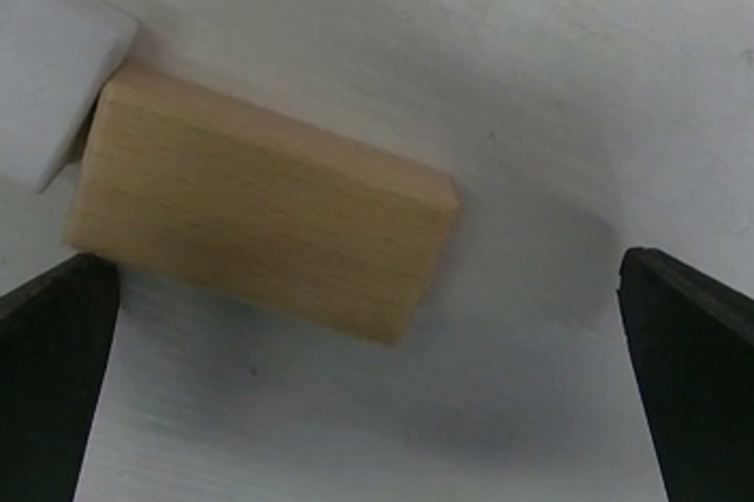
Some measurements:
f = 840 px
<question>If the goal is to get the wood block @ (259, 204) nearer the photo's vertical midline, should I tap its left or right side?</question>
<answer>left</answer>
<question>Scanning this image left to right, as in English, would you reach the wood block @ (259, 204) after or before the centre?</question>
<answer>before</answer>
